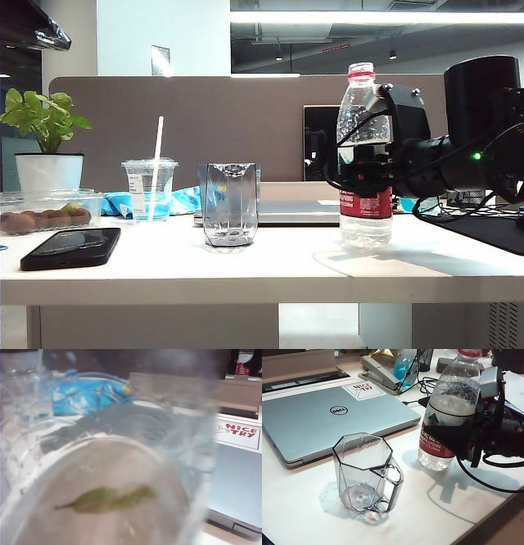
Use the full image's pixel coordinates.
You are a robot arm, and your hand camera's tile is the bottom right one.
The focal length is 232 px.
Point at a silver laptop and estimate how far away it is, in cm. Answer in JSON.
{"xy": [333, 411], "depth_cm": 53.3}
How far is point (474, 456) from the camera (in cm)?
34.9
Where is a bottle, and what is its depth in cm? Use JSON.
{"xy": [451, 395], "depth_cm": 34.1}
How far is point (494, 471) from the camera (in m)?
0.469
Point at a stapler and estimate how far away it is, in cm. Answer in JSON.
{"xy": [379, 372], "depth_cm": 67.9}
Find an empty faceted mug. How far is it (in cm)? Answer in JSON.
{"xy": [366, 472], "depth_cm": 29.3}
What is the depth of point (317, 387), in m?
0.653
